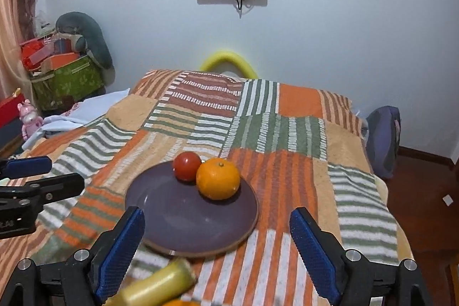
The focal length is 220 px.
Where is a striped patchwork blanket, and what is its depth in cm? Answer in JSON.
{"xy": [292, 141], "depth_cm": 42.5}
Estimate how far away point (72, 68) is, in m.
1.209
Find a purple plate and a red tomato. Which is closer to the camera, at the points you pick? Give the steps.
Purple plate: at (187, 224), depth ≈ 29.0 cm
Red tomato: at (185, 165), depth ≈ 34.5 cm
Compare the depths: 29.0 < 34.5
Closer to the camera: purple plate
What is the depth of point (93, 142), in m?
0.418
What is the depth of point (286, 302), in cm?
20.6
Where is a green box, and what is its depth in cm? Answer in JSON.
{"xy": [76, 79], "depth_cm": 126.8}
